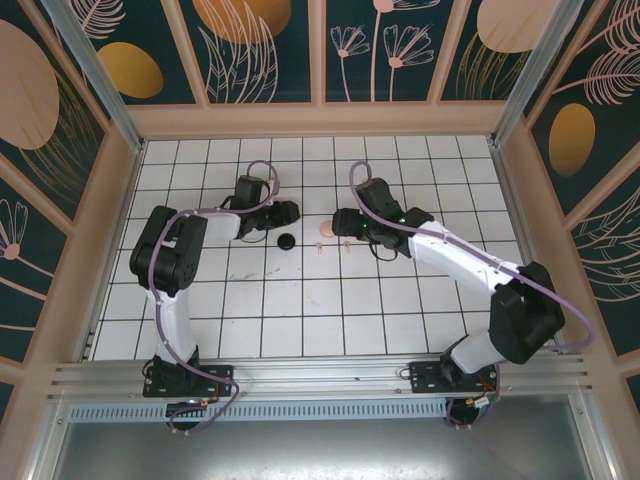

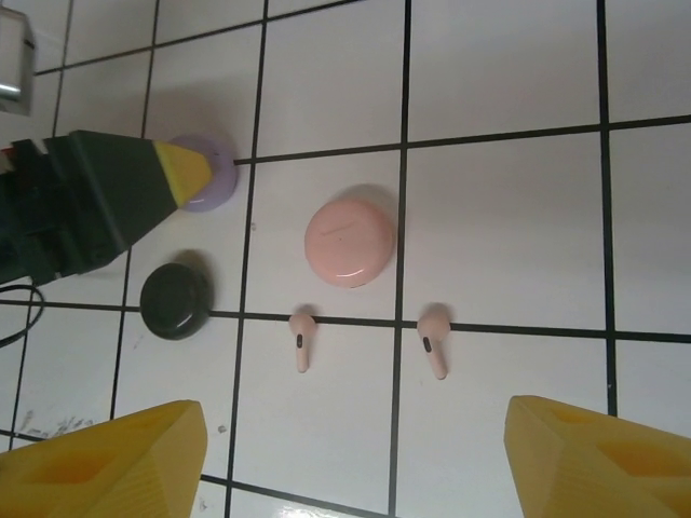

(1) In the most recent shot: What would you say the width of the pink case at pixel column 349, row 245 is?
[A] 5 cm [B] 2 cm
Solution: [A]
